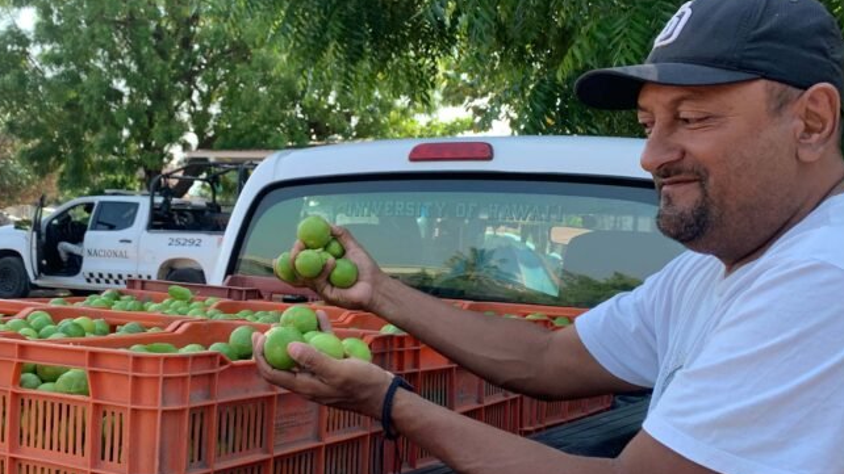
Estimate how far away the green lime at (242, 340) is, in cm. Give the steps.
Opposite edges: (241, 325), (241, 359)
True size ~ 9.0 cm
Size in the image = 359 - 325 = 34 px
Focal length ~ 920 px
Distance = focal length * true size / size in the image = 920 * 9.0 / 34 = 243.5 cm
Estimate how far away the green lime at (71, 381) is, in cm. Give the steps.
Opposite edges: (54, 383), (88, 383)
True size ~ 7.6 cm
Size in the image = 88 - 54 = 34 px
Distance = focal length * true size / size in the image = 920 * 7.6 / 34 = 205.6 cm
